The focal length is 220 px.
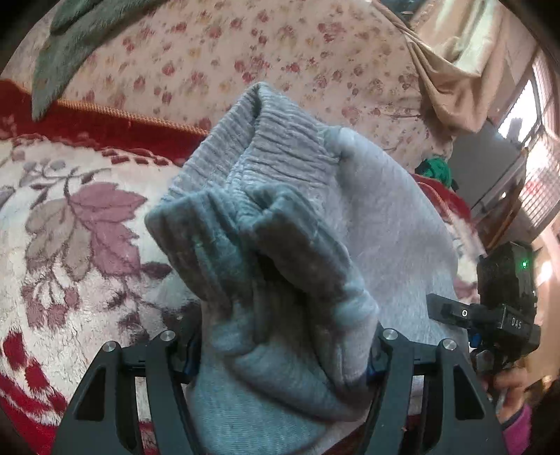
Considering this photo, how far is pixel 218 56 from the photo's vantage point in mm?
282

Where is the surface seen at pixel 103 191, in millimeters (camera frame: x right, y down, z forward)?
(-193, -48, 175)

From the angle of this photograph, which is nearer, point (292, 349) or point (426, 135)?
point (292, 349)

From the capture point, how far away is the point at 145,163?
0.803ft

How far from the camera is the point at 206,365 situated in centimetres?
6.6

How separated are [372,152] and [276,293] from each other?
8.9cm

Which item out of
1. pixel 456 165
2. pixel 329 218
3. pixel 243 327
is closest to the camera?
pixel 243 327

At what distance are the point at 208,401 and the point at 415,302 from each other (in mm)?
135

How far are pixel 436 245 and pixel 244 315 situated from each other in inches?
6.48

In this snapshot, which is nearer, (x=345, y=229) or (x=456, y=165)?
(x=345, y=229)

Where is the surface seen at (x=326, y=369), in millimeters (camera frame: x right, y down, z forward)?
(17, 48, 65)

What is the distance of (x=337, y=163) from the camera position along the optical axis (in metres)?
0.104

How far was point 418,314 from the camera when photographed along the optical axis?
116 millimetres

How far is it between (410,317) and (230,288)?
118 mm

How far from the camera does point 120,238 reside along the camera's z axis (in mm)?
154

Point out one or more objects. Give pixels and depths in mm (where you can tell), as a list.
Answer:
- green garment (60, 46)
- grey pants (280, 252): 51 mm
- flowered cover (263, 60): 312 mm
- blanket (70, 217)

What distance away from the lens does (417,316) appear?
4.51 inches

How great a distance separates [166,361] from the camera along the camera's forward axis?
5.9 centimetres
